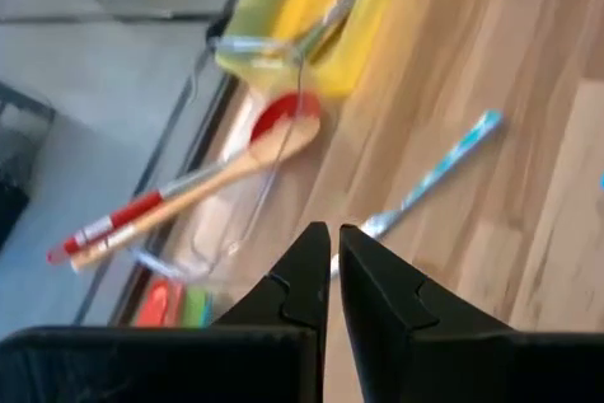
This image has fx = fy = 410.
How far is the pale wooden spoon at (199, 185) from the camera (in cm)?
43.2
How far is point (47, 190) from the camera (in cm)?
253.0
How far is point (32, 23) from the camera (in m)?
3.625
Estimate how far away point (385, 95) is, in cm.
46.2
